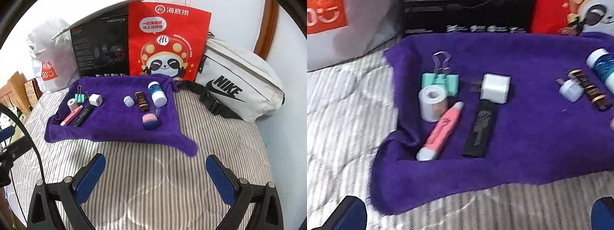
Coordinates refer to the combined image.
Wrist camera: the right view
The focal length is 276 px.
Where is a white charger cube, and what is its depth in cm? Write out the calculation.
Pixel: (497, 87)
Endpoints: (492, 102), (497, 74)
Size in pixels = √((497 - 492)² + (102 - 74)²) = 28 px
Physical size ≈ 3.3 cm
Depth = focal length × physical size / size in pixels = 276 × 3.3 / 28 = 32.5 cm
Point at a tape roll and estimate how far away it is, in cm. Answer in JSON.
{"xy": [433, 102], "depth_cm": 29.3}
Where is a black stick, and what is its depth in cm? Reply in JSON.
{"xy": [482, 131], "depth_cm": 29.6}
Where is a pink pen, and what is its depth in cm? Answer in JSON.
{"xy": [438, 131], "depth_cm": 29.0}
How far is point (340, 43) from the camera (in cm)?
33.6
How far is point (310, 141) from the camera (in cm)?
28.8
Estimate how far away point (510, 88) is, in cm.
35.5
